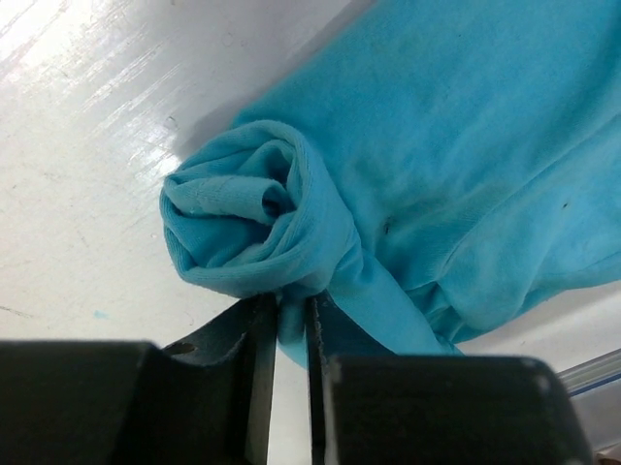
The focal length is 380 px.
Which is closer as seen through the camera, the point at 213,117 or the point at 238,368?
the point at 238,368

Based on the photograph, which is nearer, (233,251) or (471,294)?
(233,251)

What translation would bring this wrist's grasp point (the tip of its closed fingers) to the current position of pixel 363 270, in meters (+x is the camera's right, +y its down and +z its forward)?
(0.027, -0.004, 0.000)

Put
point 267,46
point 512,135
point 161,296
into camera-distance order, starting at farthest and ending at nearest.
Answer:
point 161,296 > point 512,135 > point 267,46

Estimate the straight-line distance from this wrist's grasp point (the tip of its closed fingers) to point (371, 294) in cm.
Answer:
3.2

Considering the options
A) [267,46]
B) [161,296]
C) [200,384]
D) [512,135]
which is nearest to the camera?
[200,384]

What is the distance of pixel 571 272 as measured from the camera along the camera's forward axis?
0.20 m

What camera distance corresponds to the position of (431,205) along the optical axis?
14.7 centimetres

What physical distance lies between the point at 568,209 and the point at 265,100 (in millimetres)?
145

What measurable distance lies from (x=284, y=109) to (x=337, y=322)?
0.07 m

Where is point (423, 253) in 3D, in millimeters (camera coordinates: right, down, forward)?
(49, 8, 161)

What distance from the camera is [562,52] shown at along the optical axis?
0.12 meters

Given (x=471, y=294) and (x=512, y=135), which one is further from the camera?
(x=471, y=294)

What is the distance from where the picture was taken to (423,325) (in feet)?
0.60

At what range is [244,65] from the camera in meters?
0.11

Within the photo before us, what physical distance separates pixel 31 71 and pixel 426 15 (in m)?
0.11

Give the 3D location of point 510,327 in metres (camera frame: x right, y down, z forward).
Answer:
(0.146, 0.067, 0.272)

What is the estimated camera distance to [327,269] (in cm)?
12.1

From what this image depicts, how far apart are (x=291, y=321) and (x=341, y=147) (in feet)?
0.20

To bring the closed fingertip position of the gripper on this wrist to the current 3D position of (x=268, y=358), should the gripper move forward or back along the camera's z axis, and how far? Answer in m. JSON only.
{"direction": "back", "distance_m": 0.044}

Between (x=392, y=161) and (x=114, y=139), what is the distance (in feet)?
0.30

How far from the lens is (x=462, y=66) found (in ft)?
0.38

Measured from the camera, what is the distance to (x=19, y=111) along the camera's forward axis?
10.7 centimetres

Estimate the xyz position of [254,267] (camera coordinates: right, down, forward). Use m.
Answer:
(-0.016, 0.010, 0.111)

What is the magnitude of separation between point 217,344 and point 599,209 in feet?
0.61

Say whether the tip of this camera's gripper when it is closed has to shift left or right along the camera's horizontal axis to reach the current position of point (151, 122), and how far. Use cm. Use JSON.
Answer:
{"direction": "left", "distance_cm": 4.3}

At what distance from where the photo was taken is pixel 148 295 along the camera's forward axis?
17.4cm
